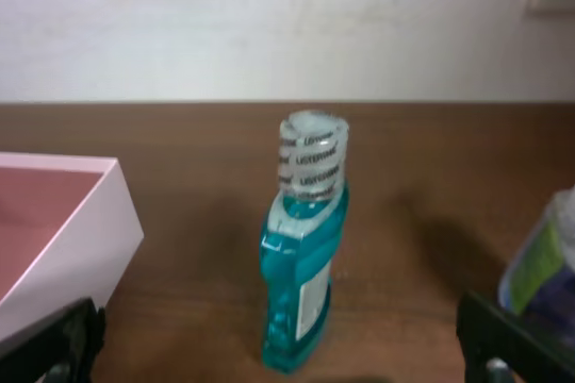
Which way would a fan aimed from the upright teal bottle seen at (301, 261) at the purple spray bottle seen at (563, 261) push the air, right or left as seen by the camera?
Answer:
right
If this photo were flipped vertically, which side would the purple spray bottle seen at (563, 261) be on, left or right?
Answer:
right
